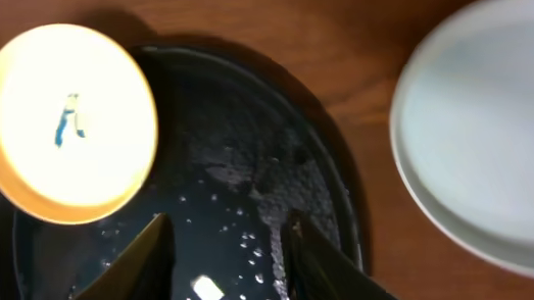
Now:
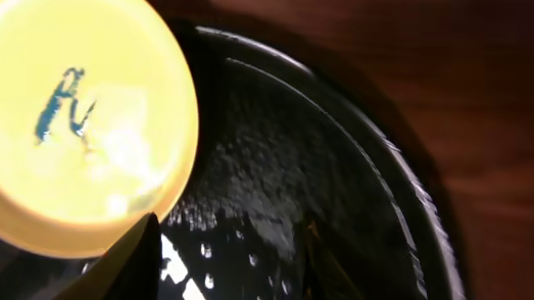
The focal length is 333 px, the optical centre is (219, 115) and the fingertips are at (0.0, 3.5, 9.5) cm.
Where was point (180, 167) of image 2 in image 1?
[150, 148]
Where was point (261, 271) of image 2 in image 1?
[221, 203]
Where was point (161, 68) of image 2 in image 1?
[125, 79]
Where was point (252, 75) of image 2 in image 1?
[188, 73]
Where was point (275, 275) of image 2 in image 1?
[230, 205]
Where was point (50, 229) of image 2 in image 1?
[75, 211]
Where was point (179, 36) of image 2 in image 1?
[136, 57]
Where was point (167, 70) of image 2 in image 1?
[129, 79]
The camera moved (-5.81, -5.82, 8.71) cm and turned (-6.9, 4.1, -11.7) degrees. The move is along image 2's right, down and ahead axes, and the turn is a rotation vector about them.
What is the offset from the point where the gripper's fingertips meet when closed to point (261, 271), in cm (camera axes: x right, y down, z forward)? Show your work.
Match in image 1: (221, 203)
Lens distortion: small
With the camera's turn undone = (221, 203) rotated by (6.9, -4.1, 11.7) degrees = (184, 158)
Shift in y = 158 - 271 = -113 px
Pixels from centre = 158 - 115 = 43 px
Depth = (focal length * move down - pixels from centre * move ahead) / shift = (333 * (-5.82) - 43 * 8.71) / (-113) = (-1938.06 - 374.53) / (-113) = -2312.59 / (-113) = 20.5 cm
Right of the camera = (x - centre x) * depth / focal length = (261 - 219) * 20.5 / 333 = 2.6 cm
Down from the camera = (y - centre y) * depth / focal length = (271 - 115) * 20.5 / 333 = 9.6 cm
Offset = (right, down, depth) - fingertips = (2.6, 9.6, 20.5) - (0.0, 3.5, 9.5) = (2.6, 6.1, 11.0) cm
If I closed now, would that point be between the fingertips? no
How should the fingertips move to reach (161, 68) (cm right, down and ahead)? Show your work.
Match in image 1: (125, 79)
Lens distortion: small
With the camera's turn undone = (125, 79) rotated by (6.9, -4.1, 11.7) degrees = (110, 15)
Shift in y = 15 - 68 = -53 px
Pixels from centre = 15 - 115 = -100 px
Depth = (focal length * move down - pixels from centre * move ahead) / shift = (333 * (-5.82) - (-100) * 8.71) / (-53) = (-1938.06 - (-871)) / (-53) = -1067.06 / (-53) = 20.1 cm
Right of the camera = (x - centre x) * depth / focal length = (161 - 219) * 20.1 / 333 = -3.5 cm
Down from the camera = (y - centre y) * depth / focal length = (68 - 115) * 20.1 / 333 = -2.8 cm
Offset = (right, down, depth) - fingertips = (-3.5, -2.8, 20.1) - (0.0, 3.5, 9.5) = (-3.5, -6.3, 10.6) cm
If I closed now, would that point be between the fingertips? no
